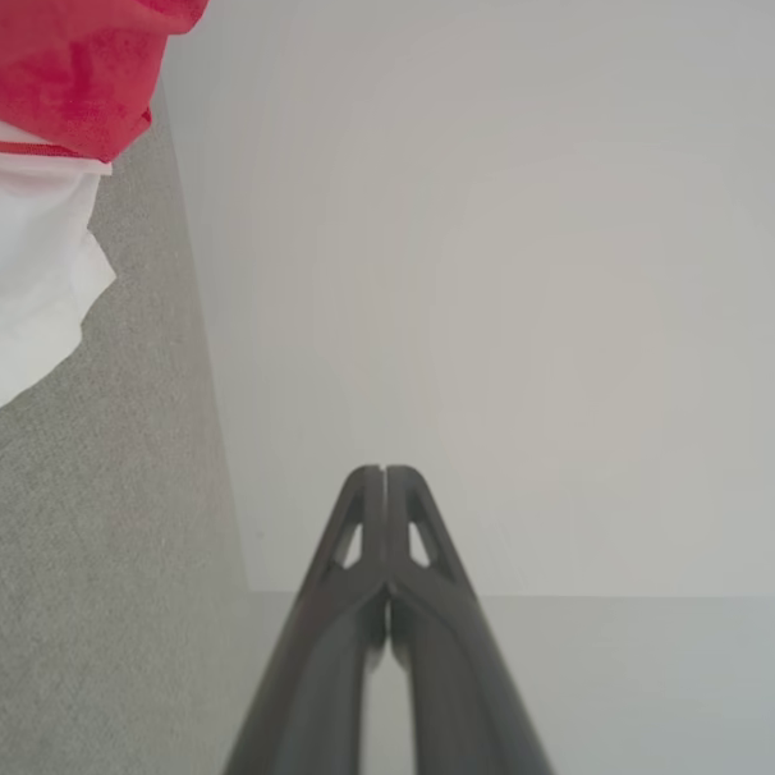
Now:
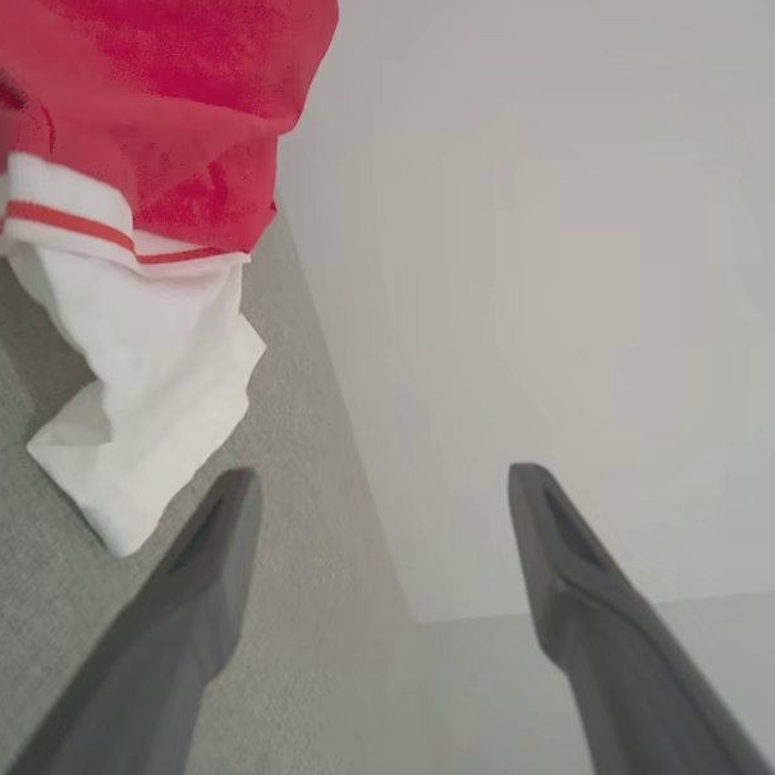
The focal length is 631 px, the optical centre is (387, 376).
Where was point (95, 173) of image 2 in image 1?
out of view
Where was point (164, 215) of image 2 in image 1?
[0, 93]
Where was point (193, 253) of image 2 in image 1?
[34, 148]
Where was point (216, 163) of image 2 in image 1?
[80, 46]
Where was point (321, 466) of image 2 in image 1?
[166, 420]
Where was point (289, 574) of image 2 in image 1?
[107, 537]
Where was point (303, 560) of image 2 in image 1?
[128, 523]
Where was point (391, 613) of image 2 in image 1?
[224, 583]
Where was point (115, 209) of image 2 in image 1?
out of view
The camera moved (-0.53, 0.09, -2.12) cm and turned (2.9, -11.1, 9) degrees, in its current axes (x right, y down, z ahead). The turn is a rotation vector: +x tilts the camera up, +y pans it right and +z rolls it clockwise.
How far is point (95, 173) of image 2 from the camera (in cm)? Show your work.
Match in image 1: out of view, so can't triangulate
Depth ≈ 15.0 cm
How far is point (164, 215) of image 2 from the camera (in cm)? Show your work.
Match in image 1: (0, 93)
Lens distortion: small
Corrected for the turn = (0, 93) rotated by (-2.9, 11.1, -9) degrees = (125, 202)
Parallax in x = 125 - 164 = -39 px
Pixels from centre = 125 - 387 = -262 px
Depth = (focal length × move right - pixels from centre × move ahead) / parallax = (631 × (-0.53) - (-262) × (-2.12)) / (-39) = (-334.43 - 555.44) / (-39) = -889.87 / (-39) = 22.8 cm
